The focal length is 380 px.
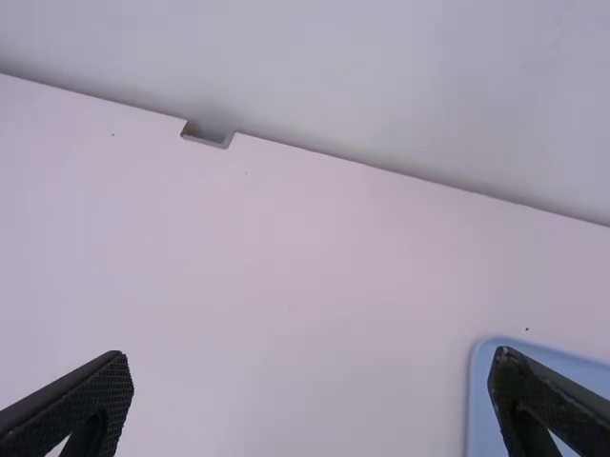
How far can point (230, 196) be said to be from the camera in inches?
17.26

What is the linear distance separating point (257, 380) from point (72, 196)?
0.292 m

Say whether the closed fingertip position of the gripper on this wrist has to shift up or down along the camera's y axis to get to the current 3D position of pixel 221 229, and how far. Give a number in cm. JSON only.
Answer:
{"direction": "up", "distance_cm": 3.8}

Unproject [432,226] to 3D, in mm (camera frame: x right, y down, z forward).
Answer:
(150, -8, 444)

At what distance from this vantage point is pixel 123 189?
43.0cm

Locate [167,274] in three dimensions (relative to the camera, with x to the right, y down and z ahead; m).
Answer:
(-0.144, 0.043, 0.386)

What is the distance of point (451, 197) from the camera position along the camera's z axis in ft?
1.533

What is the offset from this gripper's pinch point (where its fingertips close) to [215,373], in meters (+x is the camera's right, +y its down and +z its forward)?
(-0.084, 0.095, 0.249)

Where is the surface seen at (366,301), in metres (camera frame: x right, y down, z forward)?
(0.063, 0.072, 0.391)

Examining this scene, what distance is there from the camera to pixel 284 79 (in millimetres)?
429

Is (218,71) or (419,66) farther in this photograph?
(218,71)

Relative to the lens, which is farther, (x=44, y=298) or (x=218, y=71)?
(x=218, y=71)

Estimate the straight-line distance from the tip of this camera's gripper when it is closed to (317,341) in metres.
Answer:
0.281

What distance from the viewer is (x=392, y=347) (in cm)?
37.0

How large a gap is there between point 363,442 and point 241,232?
0.785 feet

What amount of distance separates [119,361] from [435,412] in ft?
1.086

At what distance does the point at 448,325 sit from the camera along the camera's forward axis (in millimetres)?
386

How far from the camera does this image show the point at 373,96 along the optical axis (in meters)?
0.420

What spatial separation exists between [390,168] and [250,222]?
210 mm

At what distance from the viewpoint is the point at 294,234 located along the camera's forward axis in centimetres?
42.2

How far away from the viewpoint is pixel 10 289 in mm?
364

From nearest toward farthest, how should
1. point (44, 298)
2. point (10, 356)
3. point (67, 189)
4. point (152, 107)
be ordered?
point (10, 356) → point (44, 298) → point (67, 189) → point (152, 107)

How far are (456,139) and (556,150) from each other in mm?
108

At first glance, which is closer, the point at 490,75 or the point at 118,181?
the point at 490,75

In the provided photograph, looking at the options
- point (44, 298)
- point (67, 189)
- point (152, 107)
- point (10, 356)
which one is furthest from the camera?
point (152, 107)

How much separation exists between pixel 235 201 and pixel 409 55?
24.0 cm

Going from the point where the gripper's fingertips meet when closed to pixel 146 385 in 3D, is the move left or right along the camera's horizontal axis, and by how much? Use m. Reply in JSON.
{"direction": "left", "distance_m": 0.145}
